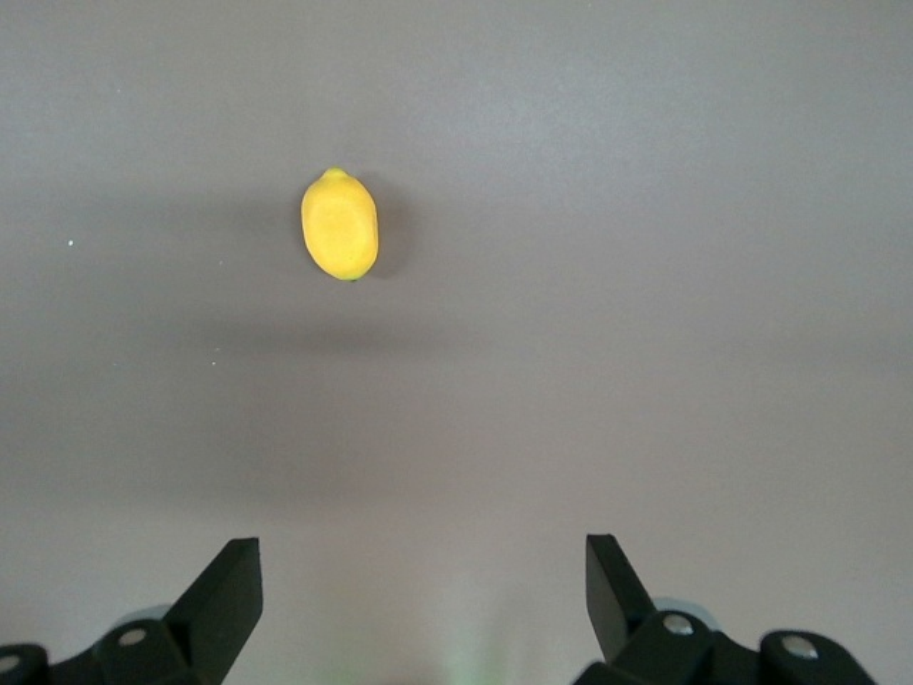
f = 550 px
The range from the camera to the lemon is 42.8 cm.
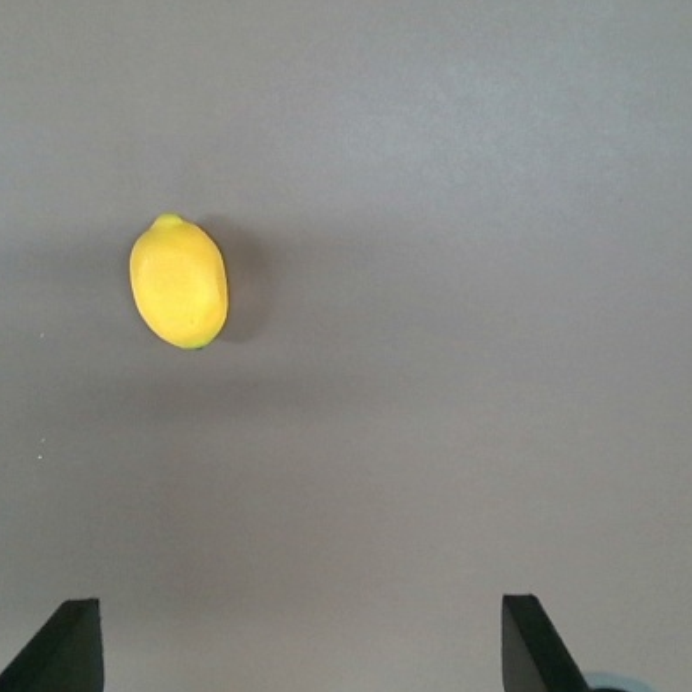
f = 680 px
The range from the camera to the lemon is 43.6 cm.
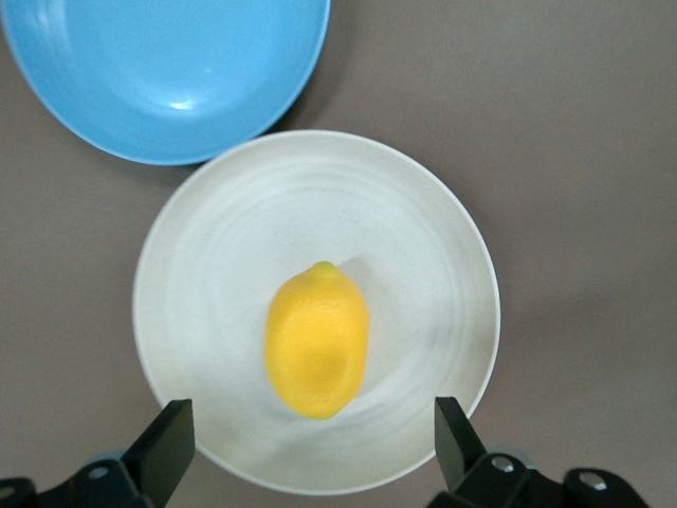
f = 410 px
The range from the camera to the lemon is 21.6 cm.
